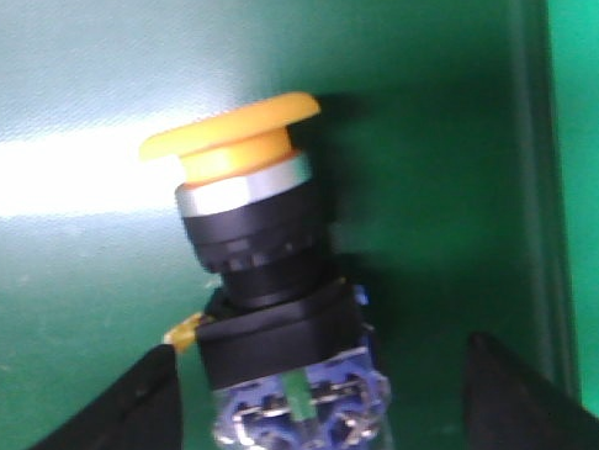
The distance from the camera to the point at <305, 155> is 11.9 cm.
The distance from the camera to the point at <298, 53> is 13.9 cm.
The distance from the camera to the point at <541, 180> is 14.3 cm.
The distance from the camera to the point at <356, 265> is 14.5 cm.
